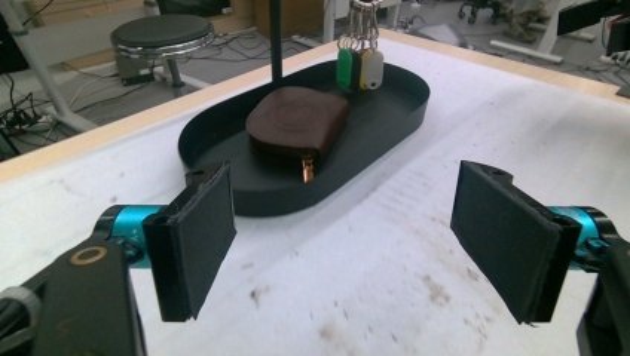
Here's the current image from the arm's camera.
Depth of the pouch at x=297, y=126 minus depth of the tray at x=245, y=193?
A: 0.21 m
B: 0.12 m
C: 0.07 m
=> C: 0.07 m
Okay, how far behind point x=499, y=331 does point x=305, y=236 sit?
A: 0.02 m
B: 0.05 m
C: 0.01 m
D: 0.12 m
=> B: 0.05 m
Can you tell how far point x=421, y=15 is from the camera?
A: 2.95 m
B: 1.46 m
C: 5.94 m
=> A: 2.95 m
Not the pixel distance, the real one: how far is point x=89, y=193 from the tray at x=245, y=193?
A: 0.23 m
B: 0.15 m
=> B: 0.15 m
Let me know whether point x=127, y=40 is farther from the camera than 0.4 m.
A: No
B: Yes
=> B: Yes
Find the distance between point x=89, y=193 and the camera.
A: 1.20 m
B: 0.57 m
C: 0.28 m
D: 2.50 m
=> C: 0.28 m
Tell me the distance from the viewpoint to point x=578, y=227.
A: 0.07 m
B: 0.04 m
=> A: 0.07 m
